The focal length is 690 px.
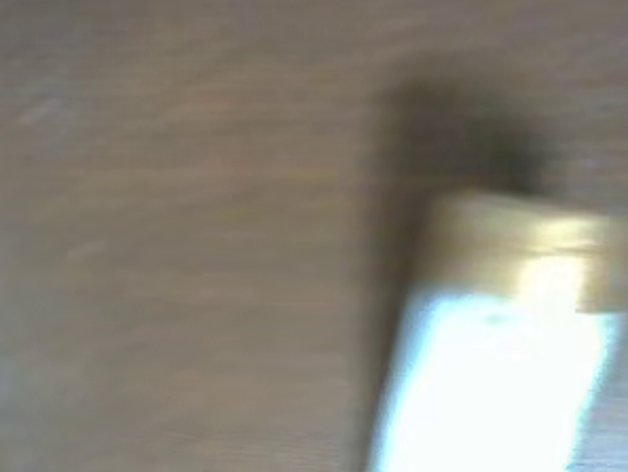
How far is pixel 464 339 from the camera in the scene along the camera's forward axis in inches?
9.54

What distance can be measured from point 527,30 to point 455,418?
12.9cm

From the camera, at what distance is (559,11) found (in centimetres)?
23.3

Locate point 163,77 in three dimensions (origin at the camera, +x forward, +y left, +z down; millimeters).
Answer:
(237, 53, -55)

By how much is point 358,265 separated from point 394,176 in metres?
0.032

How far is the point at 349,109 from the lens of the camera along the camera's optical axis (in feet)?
0.777

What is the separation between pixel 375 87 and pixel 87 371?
0.474 feet

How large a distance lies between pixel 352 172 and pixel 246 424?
97mm

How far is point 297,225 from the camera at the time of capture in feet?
0.789

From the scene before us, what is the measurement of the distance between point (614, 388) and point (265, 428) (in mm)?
117

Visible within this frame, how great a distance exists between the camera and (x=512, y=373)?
243 millimetres

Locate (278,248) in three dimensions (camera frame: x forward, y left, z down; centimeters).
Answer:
(24.1, 1.3, 0.5)

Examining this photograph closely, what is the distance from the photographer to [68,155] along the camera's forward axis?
0.788 ft

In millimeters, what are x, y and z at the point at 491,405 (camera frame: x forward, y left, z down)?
(244, -59, 58)

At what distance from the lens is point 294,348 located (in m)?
0.244

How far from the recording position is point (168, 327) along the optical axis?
24.5 cm

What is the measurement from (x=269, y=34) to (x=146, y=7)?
0.145 ft

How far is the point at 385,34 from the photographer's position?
23.5 centimetres
